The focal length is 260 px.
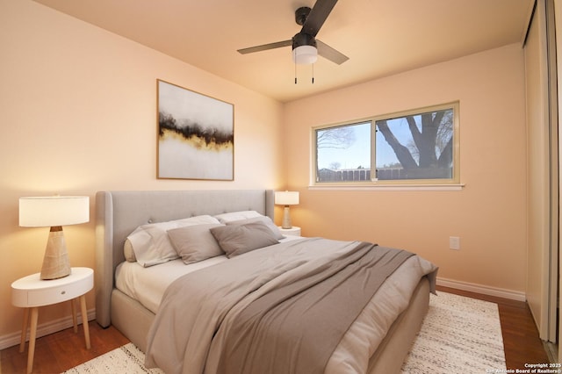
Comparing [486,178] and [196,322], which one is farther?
[486,178]

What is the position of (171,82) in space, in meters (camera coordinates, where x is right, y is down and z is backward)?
(-1.21, -1.15, -2.85)

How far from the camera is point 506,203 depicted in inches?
105

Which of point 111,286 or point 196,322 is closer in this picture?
point 196,322

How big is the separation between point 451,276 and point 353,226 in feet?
4.14

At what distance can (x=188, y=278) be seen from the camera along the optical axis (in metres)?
1.65

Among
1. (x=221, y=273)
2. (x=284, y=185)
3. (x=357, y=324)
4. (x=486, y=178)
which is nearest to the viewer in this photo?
(x=357, y=324)

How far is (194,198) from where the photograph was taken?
2.92m

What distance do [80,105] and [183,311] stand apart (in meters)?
2.00

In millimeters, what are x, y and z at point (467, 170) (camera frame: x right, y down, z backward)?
(2077, -181, -2857)

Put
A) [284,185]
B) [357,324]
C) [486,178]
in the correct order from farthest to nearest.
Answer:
[284,185] → [486,178] → [357,324]

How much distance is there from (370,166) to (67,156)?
3397 millimetres

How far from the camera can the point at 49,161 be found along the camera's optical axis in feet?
6.79

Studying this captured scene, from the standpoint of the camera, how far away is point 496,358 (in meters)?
1.70

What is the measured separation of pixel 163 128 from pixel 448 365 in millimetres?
3160

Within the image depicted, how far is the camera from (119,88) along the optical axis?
8.07 ft

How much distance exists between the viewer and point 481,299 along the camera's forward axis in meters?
2.62

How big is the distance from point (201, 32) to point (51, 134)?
5.06ft

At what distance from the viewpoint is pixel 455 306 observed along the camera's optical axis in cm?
245

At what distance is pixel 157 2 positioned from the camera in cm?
200

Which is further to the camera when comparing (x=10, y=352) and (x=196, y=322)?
(x=10, y=352)

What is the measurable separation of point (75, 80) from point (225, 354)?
8.11 ft

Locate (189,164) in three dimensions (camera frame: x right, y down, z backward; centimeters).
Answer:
(-108, -26, -303)
